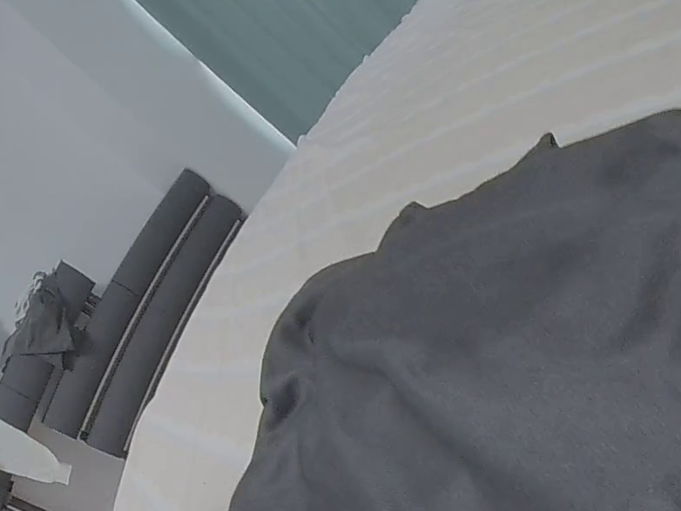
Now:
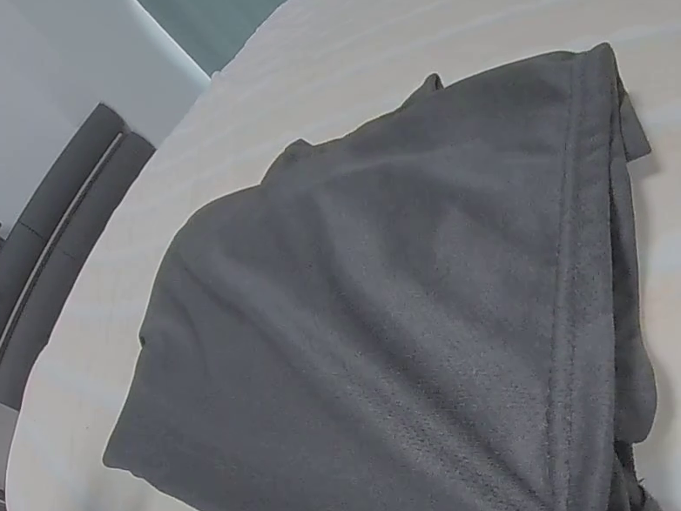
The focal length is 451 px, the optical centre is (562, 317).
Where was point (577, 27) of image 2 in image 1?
[676, 75]
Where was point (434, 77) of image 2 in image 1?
[548, 137]
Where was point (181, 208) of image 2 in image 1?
[290, 270]
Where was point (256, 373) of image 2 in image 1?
[404, 438]
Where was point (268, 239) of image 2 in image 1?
[403, 304]
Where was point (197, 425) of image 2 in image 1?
[339, 489]
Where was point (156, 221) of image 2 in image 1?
[260, 282]
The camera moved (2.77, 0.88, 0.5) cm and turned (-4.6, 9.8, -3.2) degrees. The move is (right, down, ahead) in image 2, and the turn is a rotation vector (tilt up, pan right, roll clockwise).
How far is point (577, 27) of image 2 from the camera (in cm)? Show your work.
Same point in image 1: (676, 75)
Lens distortion: too large to triangulate
Depth by eye ≈ 24.9 cm
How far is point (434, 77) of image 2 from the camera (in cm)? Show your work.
Same point in image 1: (548, 137)
Lens distortion: too large to triangulate
Depth by eye ≈ 25.9 cm
